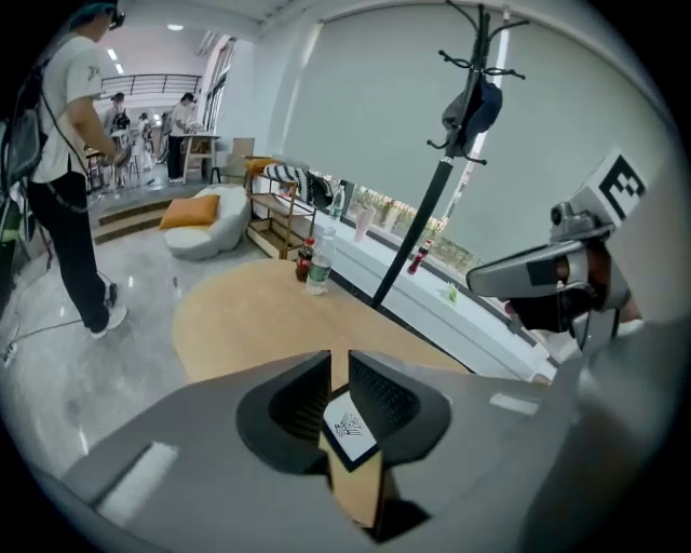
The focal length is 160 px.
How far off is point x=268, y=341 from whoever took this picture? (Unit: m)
Roughly 0.36 metres
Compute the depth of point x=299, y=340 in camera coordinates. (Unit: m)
Roughly 0.39 metres
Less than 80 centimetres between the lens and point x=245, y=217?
No
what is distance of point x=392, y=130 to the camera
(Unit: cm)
Roughly 84 centimetres
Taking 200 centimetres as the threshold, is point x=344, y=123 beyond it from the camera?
No
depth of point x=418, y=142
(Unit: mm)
Roughly 791 millimetres
